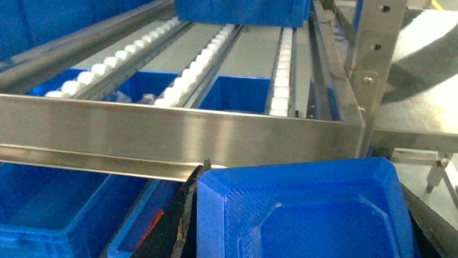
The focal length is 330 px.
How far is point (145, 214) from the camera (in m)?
0.76
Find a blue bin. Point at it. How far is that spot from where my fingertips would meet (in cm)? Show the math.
Where the fingertips would meet: pixel (286, 177), depth ≈ 10.0 cm
Blue bin: pixel (320, 226), depth ≈ 6.4 cm
Forward = object depth - fingertip depth = 6.4 - 10.0 = -3.6 cm
Right of the fingertips ≈ 0.4 cm
Down from the fingertips ≈ 0.1 cm
Distance = √(forward² + right² + down²) = √((-3.6)² + 0.4² + 0.1²) = 3.6 cm
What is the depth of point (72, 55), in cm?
57.7
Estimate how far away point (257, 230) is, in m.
0.06
